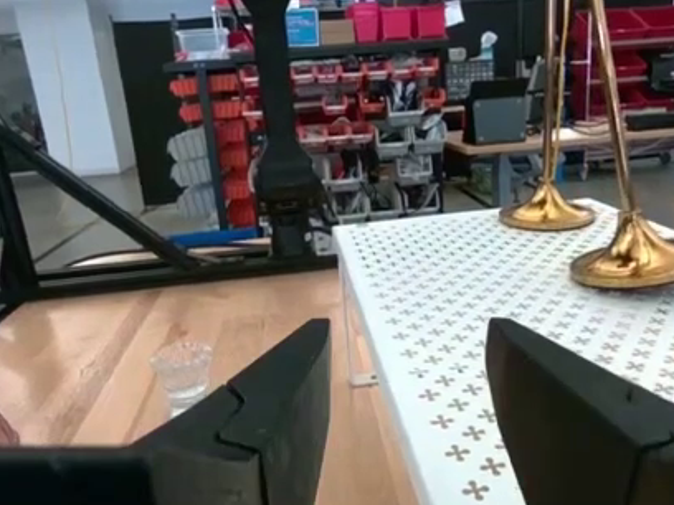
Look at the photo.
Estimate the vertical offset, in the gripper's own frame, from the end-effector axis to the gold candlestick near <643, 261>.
4.6 centimeters down.
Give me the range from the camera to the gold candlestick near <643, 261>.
26.9 centimeters.
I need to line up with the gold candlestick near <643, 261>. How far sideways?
13.6 centimeters right.
